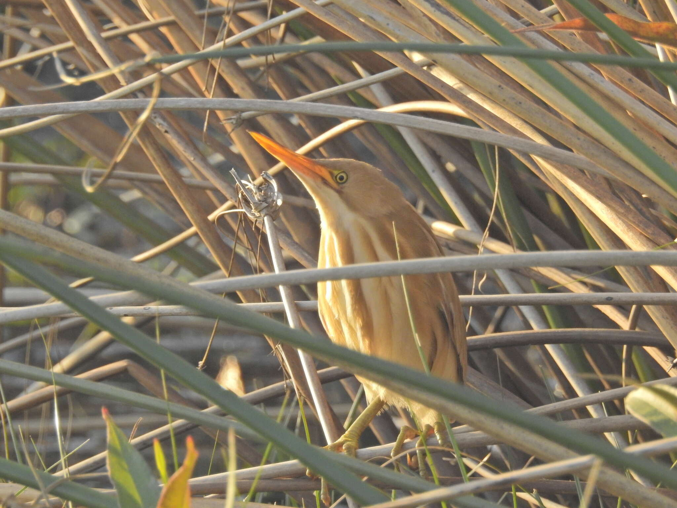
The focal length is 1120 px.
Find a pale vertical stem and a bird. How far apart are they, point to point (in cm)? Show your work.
Pale vertical stem: at (296, 324), depth ≈ 59.4 cm
Bird: at (379, 302), depth ≈ 65.6 cm
Offset in the image plane ≈ 4.8 cm
Depth offset = 65.6 - 59.4 = 6.2 cm
Straight-line distance = sqrt(offset in the image plane^2 + depth offset^2) = sqrt(4.8^2 + 6.2^2) = 7.8 cm
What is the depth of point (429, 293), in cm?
66.3
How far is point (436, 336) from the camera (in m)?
0.670
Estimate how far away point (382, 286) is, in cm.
65.4
